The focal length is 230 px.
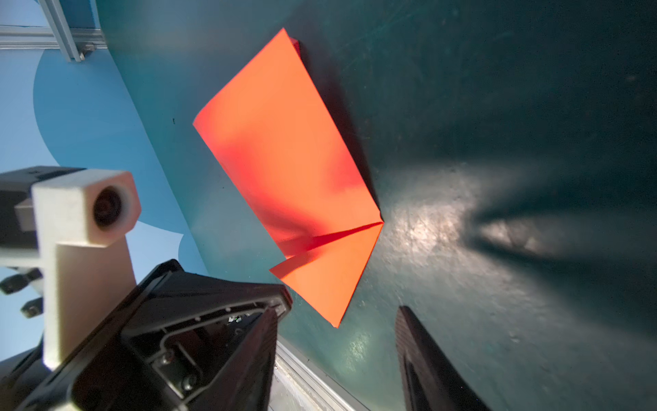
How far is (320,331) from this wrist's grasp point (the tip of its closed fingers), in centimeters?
17.8

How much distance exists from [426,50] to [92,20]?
0.858 metres

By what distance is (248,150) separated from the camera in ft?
0.495

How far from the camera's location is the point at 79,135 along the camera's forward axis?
588 mm

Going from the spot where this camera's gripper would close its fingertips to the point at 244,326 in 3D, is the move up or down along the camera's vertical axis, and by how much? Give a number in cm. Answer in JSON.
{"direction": "down", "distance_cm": 3.0}

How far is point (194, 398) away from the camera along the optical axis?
5.00 inches

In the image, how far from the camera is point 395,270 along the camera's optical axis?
0.136 metres

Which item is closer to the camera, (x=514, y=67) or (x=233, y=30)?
(x=514, y=67)

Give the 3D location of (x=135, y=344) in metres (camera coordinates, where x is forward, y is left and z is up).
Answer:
(0.115, 0.097, -0.072)

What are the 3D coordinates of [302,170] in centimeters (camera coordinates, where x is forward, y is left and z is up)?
(14.4, 1.7, 1.2)

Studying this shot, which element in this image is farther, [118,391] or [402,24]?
[118,391]

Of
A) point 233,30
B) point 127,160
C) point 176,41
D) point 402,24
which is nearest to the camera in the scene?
point 402,24

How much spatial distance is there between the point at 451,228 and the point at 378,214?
38 mm

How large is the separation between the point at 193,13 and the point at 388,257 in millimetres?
252

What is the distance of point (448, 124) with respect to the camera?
8.9 cm

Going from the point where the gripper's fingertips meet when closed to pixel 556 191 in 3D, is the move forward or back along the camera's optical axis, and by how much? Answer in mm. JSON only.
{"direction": "back", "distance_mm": 21}

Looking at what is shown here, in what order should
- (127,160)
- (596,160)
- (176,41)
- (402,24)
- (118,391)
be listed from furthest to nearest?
(127,160)
(176,41)
(118,391)
(402,24)
(596,160)

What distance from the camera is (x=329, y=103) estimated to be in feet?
0.419

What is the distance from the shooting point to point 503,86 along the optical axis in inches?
2.91

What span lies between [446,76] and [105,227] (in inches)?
6.51

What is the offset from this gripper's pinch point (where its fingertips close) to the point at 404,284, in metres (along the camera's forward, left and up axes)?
(0.040, -0.045, 0.000)

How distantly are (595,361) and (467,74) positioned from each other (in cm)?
10.5

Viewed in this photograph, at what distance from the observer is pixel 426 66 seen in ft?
0.288

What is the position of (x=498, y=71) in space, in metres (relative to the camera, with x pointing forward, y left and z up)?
(0.073, -0.054, 0.036)

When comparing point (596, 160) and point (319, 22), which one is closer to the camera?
point (596, 160)

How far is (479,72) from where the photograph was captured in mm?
77

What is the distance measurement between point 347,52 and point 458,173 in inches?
2.82
